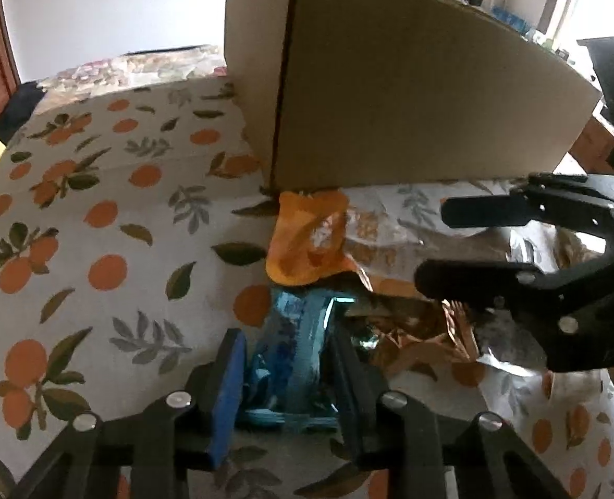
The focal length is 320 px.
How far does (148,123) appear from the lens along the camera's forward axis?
209 millimetres

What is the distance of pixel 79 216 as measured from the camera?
0.149 meters

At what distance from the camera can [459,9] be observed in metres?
0.102

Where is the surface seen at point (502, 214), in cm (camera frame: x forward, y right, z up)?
(15.6, 11.1, 2.0)

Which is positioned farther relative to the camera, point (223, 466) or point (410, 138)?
point (410, 138)

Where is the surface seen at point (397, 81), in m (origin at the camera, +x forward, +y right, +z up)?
(0.134, 0.044, 0.080)

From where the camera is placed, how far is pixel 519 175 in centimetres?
24.5

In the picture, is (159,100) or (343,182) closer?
(343,182)

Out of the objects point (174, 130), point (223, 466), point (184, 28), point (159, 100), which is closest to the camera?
point (223, 466)

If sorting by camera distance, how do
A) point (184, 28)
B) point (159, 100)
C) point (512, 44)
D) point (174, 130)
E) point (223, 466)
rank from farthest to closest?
point (184, 28)
point (159, 100)
point (174, 130)
point (512, 44)
point (223, 466)

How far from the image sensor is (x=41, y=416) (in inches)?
3.36

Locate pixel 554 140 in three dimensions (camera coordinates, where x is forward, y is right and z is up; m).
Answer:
(0.211, 0.224, 0.098)

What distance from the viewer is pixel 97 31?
3.103 ft

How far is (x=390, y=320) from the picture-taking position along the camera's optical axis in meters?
0.136

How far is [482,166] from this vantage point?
21.6 centimetres

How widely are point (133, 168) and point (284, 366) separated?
15.4 centimetres

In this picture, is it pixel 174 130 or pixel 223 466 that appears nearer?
pixel 223 466

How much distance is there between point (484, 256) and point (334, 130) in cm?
9.9

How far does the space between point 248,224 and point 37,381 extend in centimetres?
13.3

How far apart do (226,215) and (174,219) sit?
0.093 ft

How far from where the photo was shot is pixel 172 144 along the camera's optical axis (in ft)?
0.645

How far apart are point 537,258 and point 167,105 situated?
31.3 cm

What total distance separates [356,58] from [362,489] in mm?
175
